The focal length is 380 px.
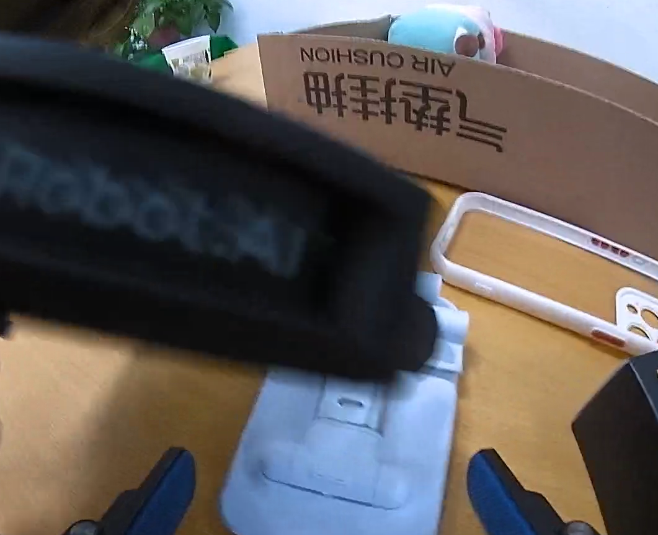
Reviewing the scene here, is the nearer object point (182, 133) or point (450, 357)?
point (182, 133)

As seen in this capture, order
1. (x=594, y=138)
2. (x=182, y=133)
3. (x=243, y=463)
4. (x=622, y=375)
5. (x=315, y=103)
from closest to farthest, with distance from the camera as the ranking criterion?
(x=182, y=133) → (x=622, y=375) → (x=243, y=463) → (x=594, y=138) → (x=315, y=103)

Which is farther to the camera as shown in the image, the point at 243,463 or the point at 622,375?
the point at 243,463

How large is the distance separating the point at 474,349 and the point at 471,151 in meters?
0.140

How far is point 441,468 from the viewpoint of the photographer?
0.119 metres

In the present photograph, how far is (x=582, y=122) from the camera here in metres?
0.175

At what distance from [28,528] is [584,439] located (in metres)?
0.250

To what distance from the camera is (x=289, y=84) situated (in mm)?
270

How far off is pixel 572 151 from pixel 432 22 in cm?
24.2

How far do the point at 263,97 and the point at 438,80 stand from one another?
0.908 feet

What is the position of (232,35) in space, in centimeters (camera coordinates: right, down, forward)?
(-32.8, -84.1, 114.3)

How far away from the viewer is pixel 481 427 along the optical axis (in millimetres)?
130

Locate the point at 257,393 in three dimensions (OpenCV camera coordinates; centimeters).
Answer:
(-3.0, 5.1, 14.9)

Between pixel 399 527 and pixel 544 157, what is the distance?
218 mm

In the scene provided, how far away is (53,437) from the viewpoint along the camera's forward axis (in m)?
0.136

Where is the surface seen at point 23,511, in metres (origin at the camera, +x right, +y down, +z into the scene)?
(-0.146, 0.103, 0.107)

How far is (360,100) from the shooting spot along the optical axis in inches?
9.89

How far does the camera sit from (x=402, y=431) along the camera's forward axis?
5.11 inches

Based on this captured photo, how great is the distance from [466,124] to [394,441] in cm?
19.4

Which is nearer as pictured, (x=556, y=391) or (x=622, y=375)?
(x=622, y=375)

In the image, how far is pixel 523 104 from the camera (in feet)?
0.630

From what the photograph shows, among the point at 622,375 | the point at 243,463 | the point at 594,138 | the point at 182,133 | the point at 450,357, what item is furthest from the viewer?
the point at 594,138

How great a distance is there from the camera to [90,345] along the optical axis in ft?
0.579
